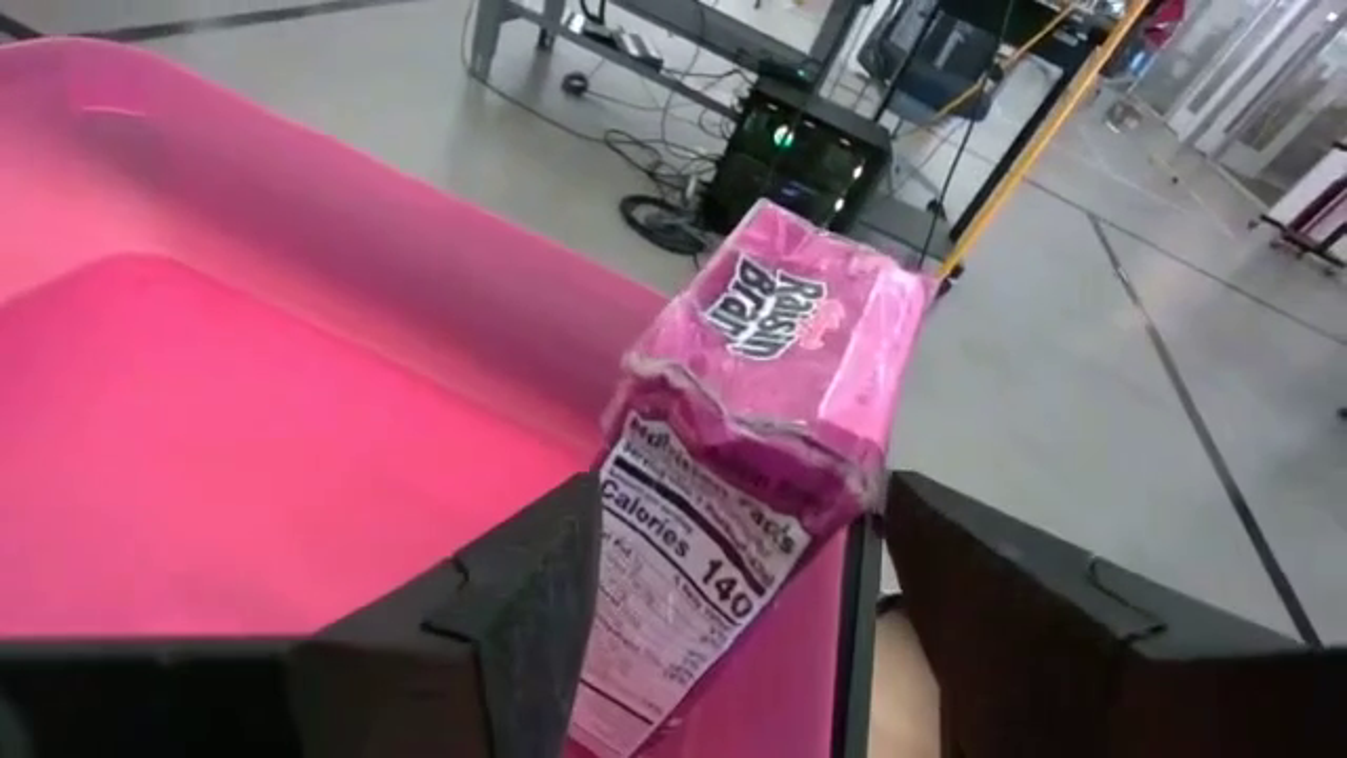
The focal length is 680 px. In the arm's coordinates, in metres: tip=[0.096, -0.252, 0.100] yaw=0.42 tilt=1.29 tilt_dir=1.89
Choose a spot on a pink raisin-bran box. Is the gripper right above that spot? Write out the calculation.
Pink raisin-bran box: pixel (750, 455)
Spot straight below the gripper: (743, 498)
Offset right in the picture ~ -0.003 m
Offset up in the picture ~ -0.001 m
Picture right, in the arm's axes = (cos(yaw), sin(yaw)) = (cos(0.42), sin(0.42)) = (0.913, 0.408)
Picture up, in the arm's axes = (-sin(yaw), cos(yaw)) = (-0.408, 0.913)
Move = offset right * picture right + offset up * picture up = -0.003 * (0.913, 0.408) + (-0.001) * (-0.408, 0.913) = (-0.002, -0.002) m
New position = tip + move = (0.096, -0.252) + (-0.002, -0.002) = (0.094, -0.254) m
Distance to move = sqrt((-0.002)**2 + (-0.002)**2) = 0.003 m
Lined up (within 0.02 m)? 0.003 < 0.02, so yes
